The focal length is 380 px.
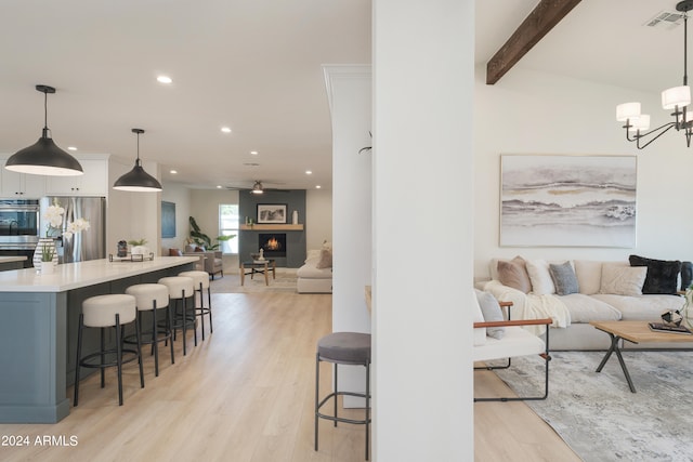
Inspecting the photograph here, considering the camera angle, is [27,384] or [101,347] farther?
[101,347]

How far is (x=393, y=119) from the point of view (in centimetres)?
161

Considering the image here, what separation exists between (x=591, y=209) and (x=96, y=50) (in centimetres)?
542

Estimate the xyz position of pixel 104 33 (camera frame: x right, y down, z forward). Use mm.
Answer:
(-1528, -1251, 2428)

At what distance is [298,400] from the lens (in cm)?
287

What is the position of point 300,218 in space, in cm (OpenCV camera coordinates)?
(-141, -40, 1180)

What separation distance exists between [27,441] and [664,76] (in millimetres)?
6746

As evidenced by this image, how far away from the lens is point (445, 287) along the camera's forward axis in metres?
1.62

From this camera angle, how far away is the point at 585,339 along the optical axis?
3.94 metres

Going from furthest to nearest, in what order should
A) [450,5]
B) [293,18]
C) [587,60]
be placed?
[587,60], [293,18], [450,5]

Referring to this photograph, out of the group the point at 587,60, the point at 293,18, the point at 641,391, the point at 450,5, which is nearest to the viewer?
the point at 450,5

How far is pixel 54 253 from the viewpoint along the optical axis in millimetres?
3369

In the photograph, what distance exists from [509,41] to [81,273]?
4.63 meters

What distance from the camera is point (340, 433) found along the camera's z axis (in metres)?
2.43

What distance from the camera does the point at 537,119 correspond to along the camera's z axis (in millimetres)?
4883

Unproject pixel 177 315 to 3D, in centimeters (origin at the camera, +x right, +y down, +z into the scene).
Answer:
(-211, 105, 478)

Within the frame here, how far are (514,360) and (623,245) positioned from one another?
2411mm

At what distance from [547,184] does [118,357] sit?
4946 mm

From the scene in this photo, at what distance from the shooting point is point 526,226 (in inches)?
191

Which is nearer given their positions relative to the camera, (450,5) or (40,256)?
(450,5)

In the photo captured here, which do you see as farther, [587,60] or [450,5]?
[587,60]

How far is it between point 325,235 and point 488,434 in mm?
9735

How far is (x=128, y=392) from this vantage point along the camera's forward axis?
3.01m
